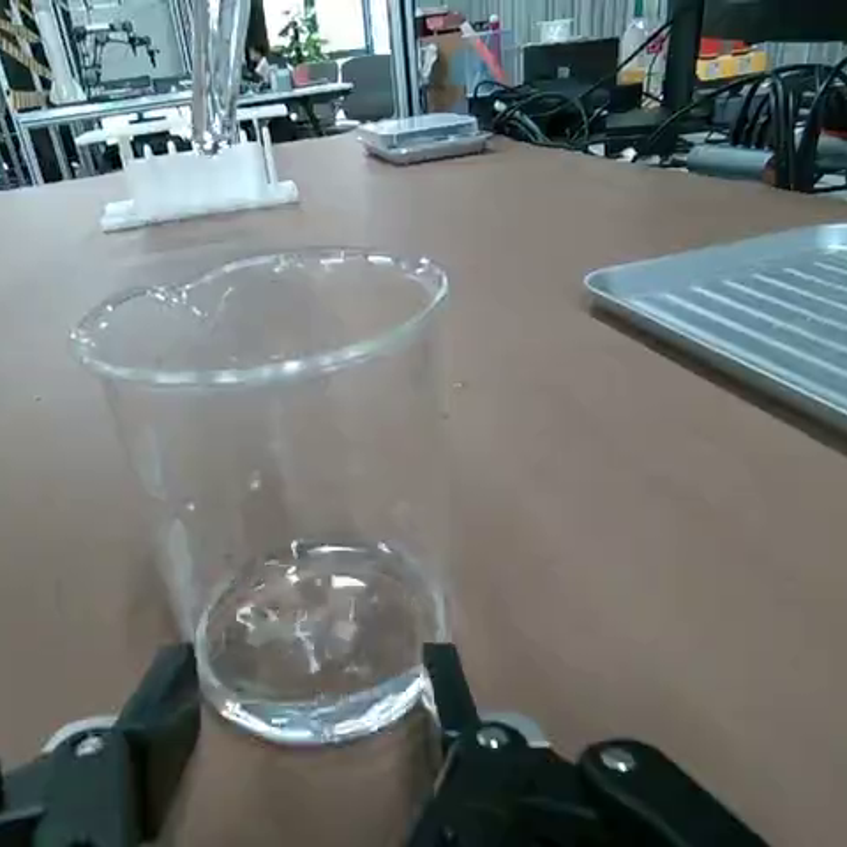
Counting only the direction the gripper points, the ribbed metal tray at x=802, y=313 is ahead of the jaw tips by 8 inches.
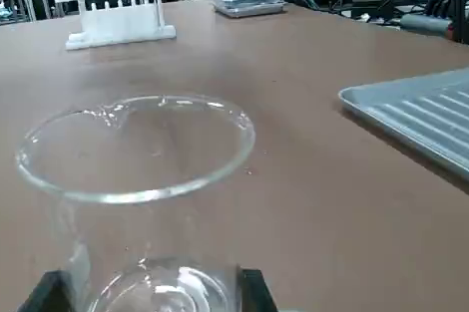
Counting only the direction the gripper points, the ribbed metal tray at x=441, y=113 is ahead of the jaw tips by 8 inches.
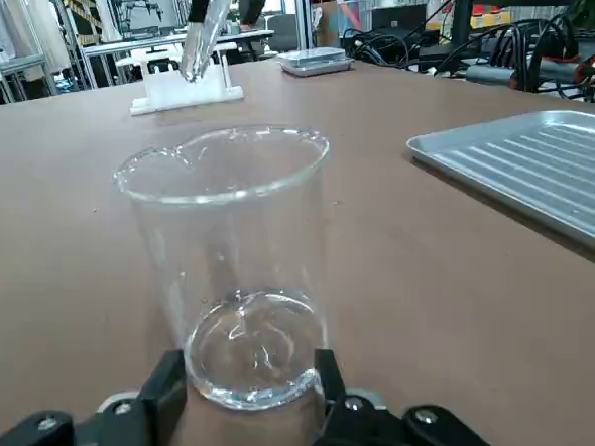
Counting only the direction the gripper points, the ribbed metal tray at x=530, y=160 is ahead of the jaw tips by 8 inches.
